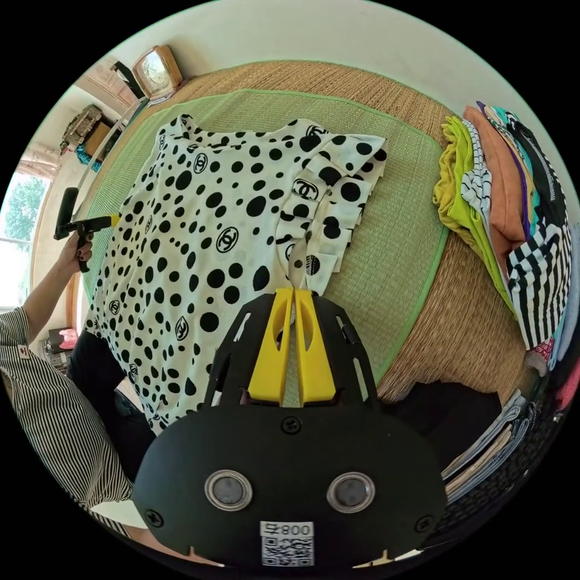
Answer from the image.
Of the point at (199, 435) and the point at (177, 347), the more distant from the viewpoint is the point at (177, 347).
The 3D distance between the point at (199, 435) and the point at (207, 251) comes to 23.5 centimetres.
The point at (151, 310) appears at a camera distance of 24.4 centimetres.
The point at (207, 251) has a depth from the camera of 22.5 centimetres.
